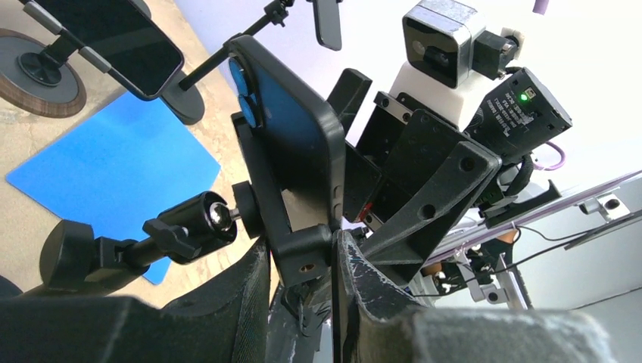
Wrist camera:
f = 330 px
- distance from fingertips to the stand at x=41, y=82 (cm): 33.6
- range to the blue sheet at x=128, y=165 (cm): 36.5
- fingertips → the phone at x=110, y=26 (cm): 30.5
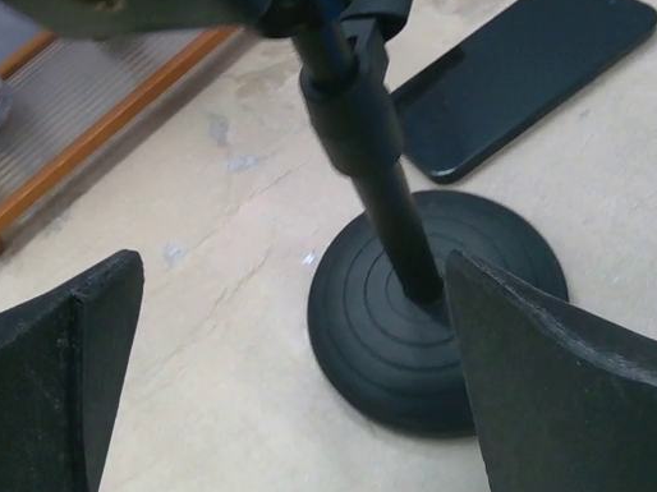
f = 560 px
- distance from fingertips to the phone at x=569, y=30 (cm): 23.6
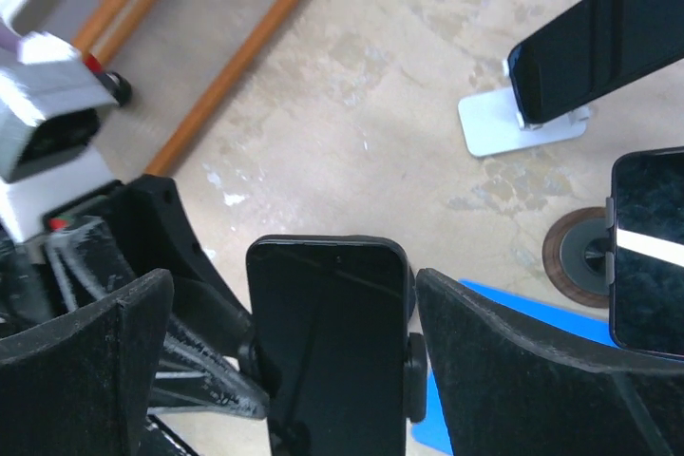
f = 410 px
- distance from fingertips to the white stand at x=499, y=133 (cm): 35.2
